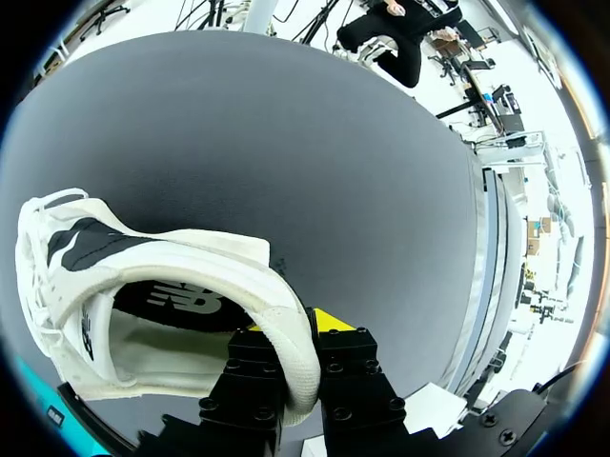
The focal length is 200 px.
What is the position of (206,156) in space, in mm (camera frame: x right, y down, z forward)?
(-99, -79, 179)

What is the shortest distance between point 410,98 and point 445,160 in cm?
15.6

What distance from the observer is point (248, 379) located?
2.40 inches

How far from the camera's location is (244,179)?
0.20 metres

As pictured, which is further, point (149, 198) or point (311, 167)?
point (311, 167)

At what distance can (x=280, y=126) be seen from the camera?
0.683 ft

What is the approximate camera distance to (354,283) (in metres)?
0.24

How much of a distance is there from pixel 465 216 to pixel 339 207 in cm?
38.5

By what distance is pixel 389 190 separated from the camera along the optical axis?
0.878ft

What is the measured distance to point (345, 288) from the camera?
0.783 feet

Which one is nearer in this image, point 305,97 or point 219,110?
point 219,110

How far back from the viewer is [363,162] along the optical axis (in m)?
0.25

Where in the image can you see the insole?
[181, 303]

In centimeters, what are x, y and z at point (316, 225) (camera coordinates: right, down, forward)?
(1.5, -0.9, 22.5)

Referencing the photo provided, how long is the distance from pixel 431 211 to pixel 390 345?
0.24 metres

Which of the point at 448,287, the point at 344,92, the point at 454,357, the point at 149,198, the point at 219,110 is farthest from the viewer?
the point at 454,357

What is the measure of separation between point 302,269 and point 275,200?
8.0 cm

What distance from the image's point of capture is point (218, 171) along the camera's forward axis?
18.5cm
